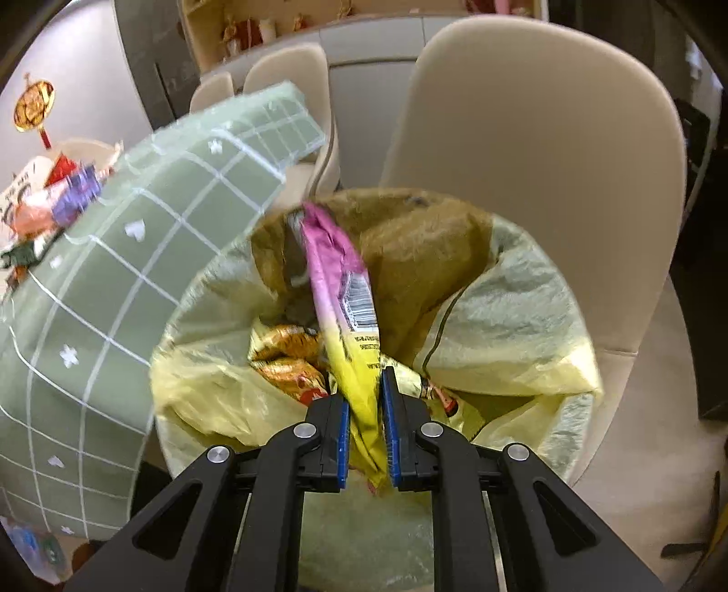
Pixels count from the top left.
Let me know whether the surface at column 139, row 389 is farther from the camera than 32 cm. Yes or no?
No
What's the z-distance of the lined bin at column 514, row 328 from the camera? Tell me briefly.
Depth: 11.1 cm.
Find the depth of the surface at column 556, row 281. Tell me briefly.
Close to 11.1 cm.
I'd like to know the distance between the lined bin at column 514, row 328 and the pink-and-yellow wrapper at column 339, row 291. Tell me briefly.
Around 7.9 cm.
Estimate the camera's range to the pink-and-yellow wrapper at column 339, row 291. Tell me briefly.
Estimated at 12.4 cm.
